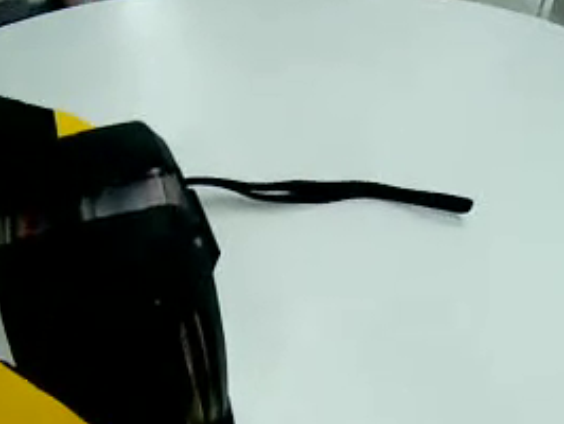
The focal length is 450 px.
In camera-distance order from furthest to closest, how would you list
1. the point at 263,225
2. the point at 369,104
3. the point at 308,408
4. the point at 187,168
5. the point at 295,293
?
1. the point at 369,104
2. the point at 187,168
3. the point at 263,225
4. the point at 295,293
5. the point at 308,408

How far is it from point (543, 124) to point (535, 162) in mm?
74

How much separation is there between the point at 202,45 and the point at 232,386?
269 millimetres

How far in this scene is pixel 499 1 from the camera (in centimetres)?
373.1

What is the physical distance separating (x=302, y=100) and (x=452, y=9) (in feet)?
1.247

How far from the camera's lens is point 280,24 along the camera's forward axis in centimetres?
37.3

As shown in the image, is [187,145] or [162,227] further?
[187,145]

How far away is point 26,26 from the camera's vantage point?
374mm

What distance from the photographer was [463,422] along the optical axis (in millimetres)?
140

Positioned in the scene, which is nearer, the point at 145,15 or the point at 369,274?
the point at 369,274

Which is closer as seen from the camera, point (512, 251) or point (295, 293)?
point (295, 293)

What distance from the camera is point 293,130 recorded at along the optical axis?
249 millimetres

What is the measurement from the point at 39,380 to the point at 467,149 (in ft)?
0.857

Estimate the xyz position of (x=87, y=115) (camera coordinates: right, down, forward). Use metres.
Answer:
(-0.113, -0.063, 0.249)

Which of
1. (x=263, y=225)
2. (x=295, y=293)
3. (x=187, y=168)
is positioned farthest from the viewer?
(x=187, y=168)

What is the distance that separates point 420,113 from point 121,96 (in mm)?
191

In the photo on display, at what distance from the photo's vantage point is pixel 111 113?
0.821 ft

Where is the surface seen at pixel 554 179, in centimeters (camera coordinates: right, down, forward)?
(18.5, -3.2, 26.3)

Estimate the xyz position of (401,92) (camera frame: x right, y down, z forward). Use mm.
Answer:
(86, -87, 304)

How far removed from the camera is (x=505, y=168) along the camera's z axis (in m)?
0.258

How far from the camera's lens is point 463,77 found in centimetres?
34.7

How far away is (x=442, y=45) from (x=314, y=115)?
21.8 cm

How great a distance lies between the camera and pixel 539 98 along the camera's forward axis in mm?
357
